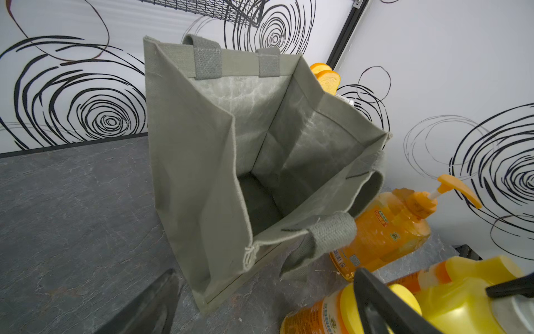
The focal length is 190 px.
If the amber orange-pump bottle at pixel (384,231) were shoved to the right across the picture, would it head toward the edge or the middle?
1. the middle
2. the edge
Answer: 2. the edge
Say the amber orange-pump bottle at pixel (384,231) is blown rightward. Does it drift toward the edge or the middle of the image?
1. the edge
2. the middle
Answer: 1. the edge
